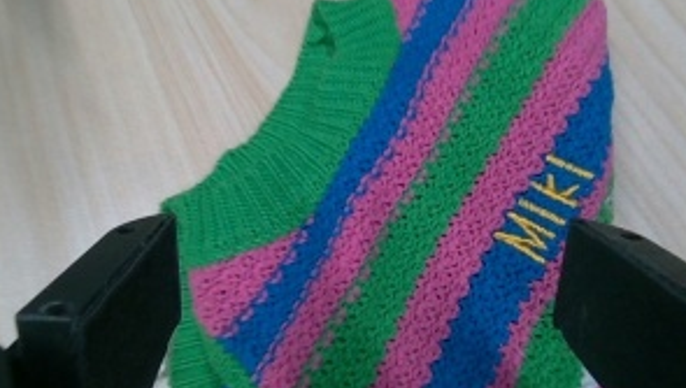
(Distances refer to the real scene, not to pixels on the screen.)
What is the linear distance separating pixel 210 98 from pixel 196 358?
9.5 centimetres

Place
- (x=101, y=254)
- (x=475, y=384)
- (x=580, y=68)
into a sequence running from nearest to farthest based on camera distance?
1. (x=101, y=254)
2. (x=475, y=384)
3. (x=580, y=68)

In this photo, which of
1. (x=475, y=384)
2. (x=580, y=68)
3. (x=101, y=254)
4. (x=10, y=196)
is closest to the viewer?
(x=101, y=254)

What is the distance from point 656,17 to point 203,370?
0.199 m

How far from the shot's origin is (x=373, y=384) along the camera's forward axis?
0.130 metres

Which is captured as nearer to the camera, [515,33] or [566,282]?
[566,282]

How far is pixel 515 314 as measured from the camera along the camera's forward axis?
13.6 centimetres

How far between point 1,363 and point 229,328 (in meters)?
0.085

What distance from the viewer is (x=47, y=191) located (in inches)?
7.13

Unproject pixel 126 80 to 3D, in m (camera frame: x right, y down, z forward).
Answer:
(-0.085, -0.045, 0.196)

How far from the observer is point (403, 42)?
168mm

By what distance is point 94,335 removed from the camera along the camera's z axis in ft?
0.204

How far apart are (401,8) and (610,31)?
0.078m

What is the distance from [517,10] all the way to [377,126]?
61 mm

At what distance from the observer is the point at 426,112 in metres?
0.155

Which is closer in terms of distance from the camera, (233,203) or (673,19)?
(233,203)

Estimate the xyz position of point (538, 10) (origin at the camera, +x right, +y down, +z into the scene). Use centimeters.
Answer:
(6.2, -5.8, 16.4)

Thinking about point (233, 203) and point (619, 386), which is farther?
point (233, 203)

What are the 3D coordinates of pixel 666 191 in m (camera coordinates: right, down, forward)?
(0.103, -0.001, 0.166)

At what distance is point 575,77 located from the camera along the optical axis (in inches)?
6.05

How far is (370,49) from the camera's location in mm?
170

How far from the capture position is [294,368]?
0.130 metres

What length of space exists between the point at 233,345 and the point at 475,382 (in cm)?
6.5
